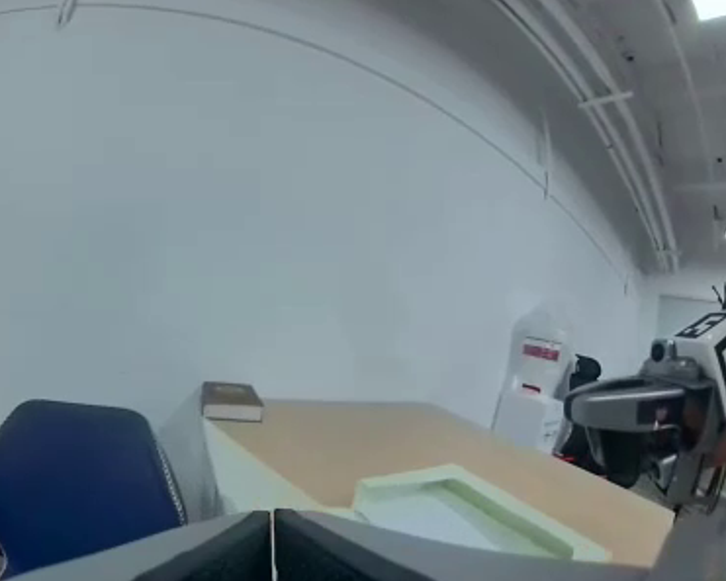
From this vantage point, how far off is the surface at 304,497? I need it in mm. Just the number.
378

Would you say the surface at 210,337 lies more than 1000 millimeters from where the camera is? Write 1 for yes and 0 for no.
0

What's the z-distance of the surface at 171,163 from the camera? I need it in mm. Just the number.
761

